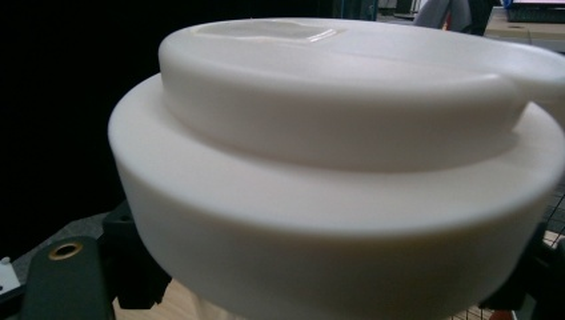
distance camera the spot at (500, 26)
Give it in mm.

Approximately 1313 mm

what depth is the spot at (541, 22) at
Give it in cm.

Approximately 138.3 cm

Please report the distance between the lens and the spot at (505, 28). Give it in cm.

Approximately 127.0 cm

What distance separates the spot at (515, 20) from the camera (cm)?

Approximately 143.4 cm

